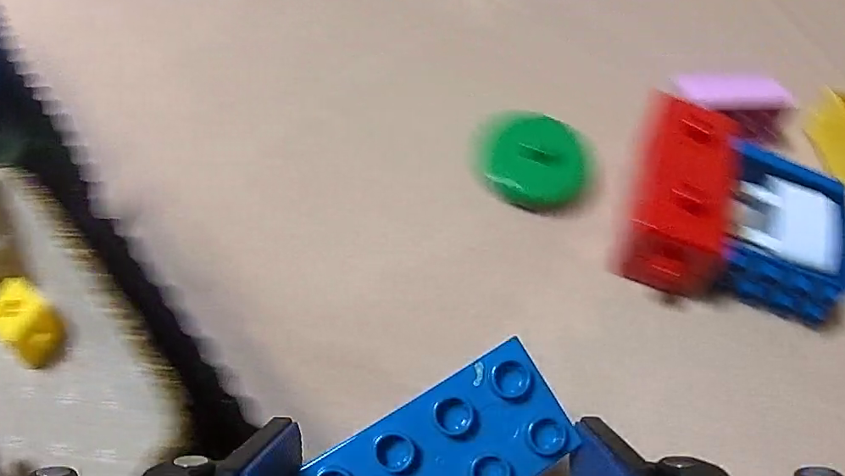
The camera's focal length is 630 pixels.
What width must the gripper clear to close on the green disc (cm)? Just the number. 4.6
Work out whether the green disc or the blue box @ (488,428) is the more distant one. green disc
